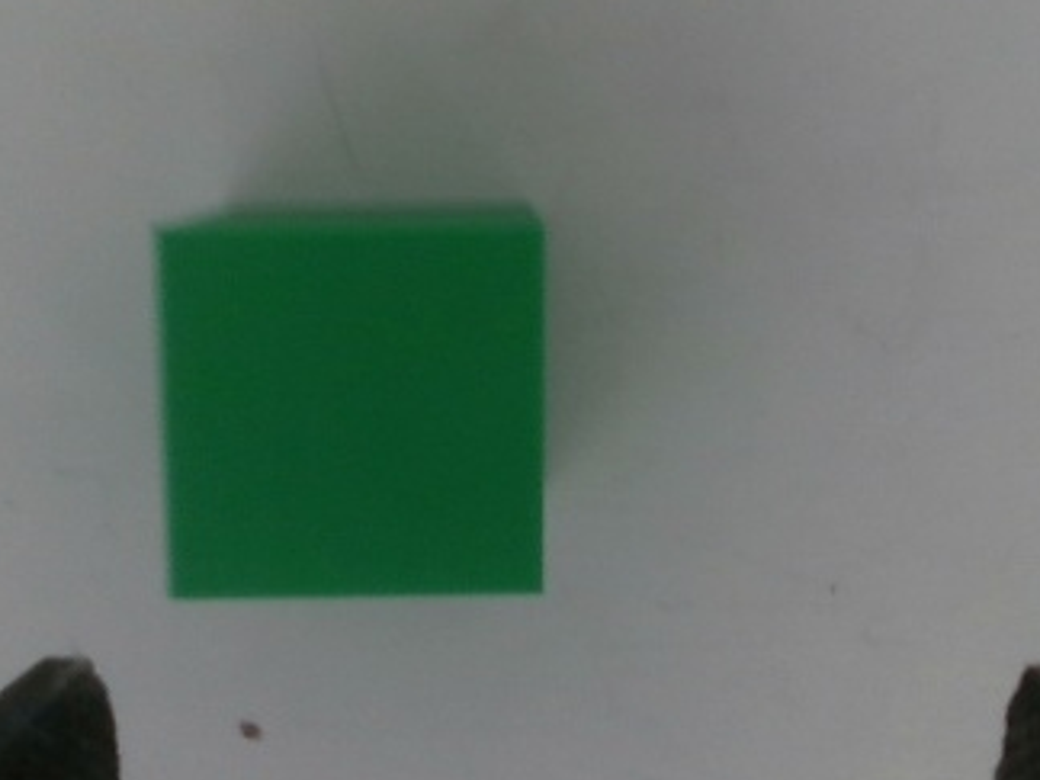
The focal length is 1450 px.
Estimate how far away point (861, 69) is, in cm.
23.4
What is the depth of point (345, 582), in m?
0.202
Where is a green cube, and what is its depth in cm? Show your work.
Location: (354, 406)
Opposite edges: (161, 404), (546, 398)
Apparent size = √((546 − 161)² + (404 − 398)²) = 385 px
Physical size ≈ 5.2 cm
Depth = focal length × physical size / apparent size = 1450 × 5.2 / 385 = 19.6 cm
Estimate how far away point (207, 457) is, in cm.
19.7
